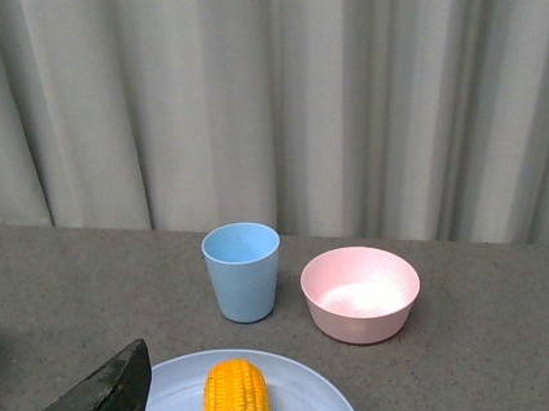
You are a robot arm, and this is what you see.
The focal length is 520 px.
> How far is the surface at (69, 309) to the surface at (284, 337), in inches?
Approximately 9.4 in
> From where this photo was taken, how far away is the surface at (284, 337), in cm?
Approximately 51.1 cm
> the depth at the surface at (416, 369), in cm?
Approximately 45.9 cm
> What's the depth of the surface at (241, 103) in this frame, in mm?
Approximately 622 mm
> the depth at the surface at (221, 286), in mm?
Approximately 511 mm
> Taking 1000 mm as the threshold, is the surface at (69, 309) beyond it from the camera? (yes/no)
No
